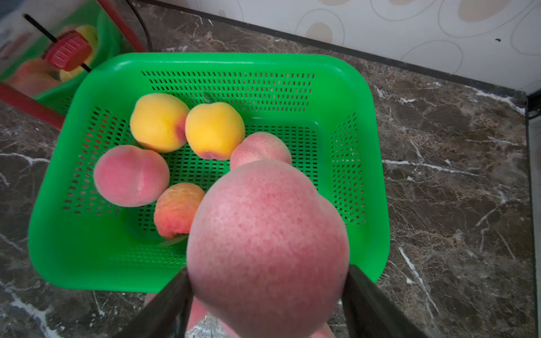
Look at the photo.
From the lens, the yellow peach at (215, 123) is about 249mm away.
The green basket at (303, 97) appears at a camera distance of 295mm.
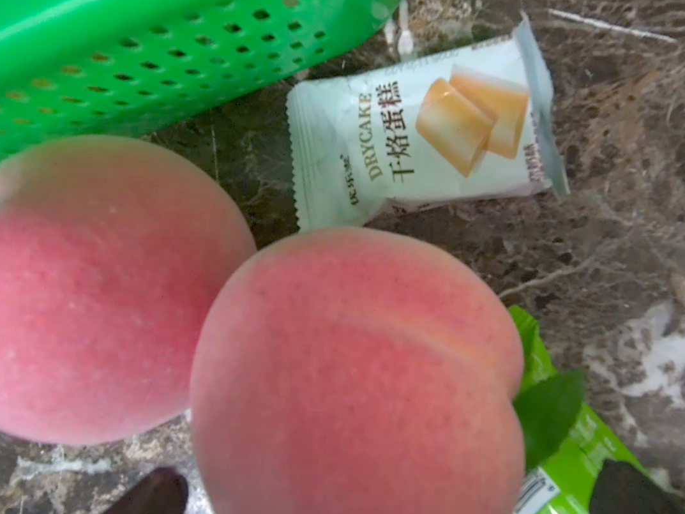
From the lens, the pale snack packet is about 132mm away.
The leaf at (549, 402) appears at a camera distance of 101mm.
